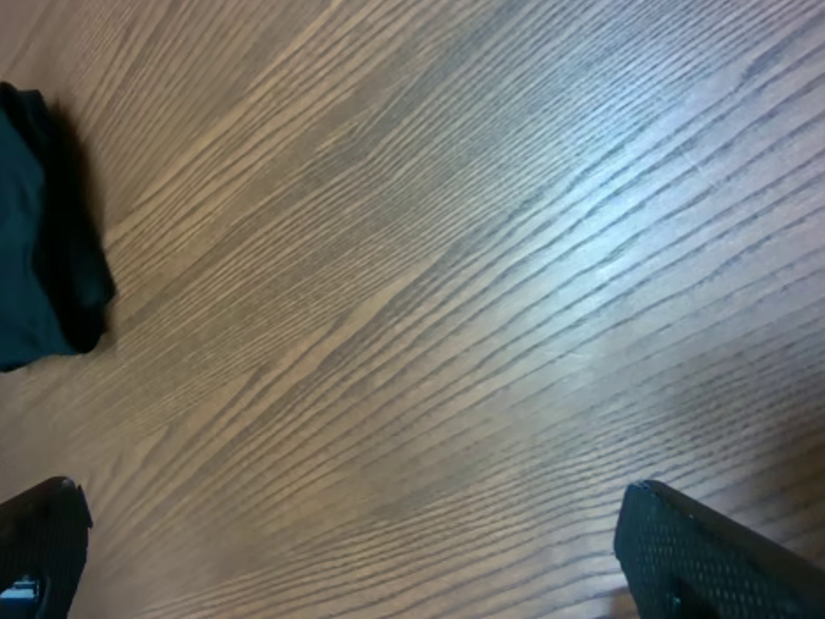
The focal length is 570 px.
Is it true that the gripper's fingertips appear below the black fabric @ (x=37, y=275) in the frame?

yes

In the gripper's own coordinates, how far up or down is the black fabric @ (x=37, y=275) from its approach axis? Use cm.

down by 9.9 cm

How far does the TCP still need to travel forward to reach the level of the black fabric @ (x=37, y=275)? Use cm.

approximately 34.8 cm

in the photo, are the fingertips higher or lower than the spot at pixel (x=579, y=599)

higher

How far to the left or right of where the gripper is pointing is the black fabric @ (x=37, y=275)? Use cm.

left by 25.4 cm

